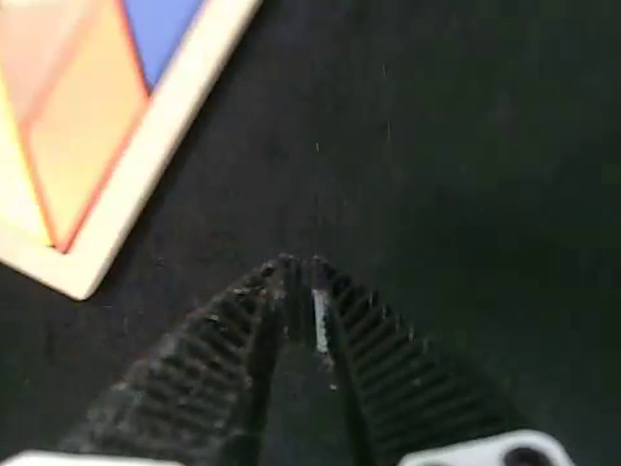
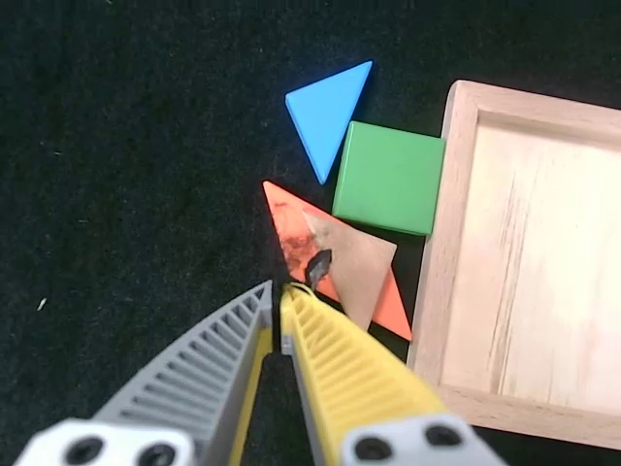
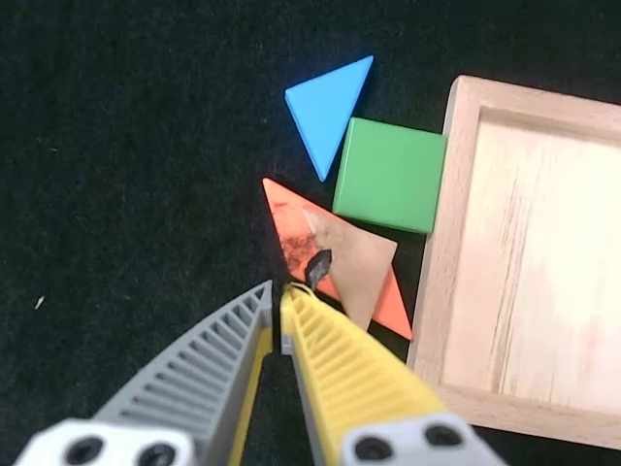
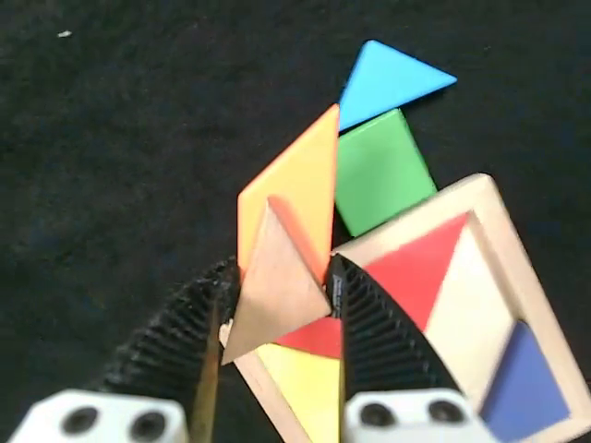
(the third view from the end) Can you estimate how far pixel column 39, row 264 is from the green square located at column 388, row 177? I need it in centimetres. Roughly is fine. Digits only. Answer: 12
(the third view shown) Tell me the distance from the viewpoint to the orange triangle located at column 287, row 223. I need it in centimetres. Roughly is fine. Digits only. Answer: 15
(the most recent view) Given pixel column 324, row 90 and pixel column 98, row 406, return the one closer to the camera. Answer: pixel column 98, row 406
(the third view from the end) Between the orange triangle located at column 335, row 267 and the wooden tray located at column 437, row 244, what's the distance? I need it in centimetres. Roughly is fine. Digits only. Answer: 4
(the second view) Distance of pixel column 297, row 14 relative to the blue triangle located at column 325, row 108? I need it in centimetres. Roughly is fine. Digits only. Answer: 4
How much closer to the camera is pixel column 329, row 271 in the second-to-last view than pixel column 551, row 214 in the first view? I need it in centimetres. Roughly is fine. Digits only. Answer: 5
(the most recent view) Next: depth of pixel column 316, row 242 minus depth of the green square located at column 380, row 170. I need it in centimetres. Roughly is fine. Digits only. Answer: -3
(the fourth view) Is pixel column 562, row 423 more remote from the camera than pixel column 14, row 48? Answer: yes
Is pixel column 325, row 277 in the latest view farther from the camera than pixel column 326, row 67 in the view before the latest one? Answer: no
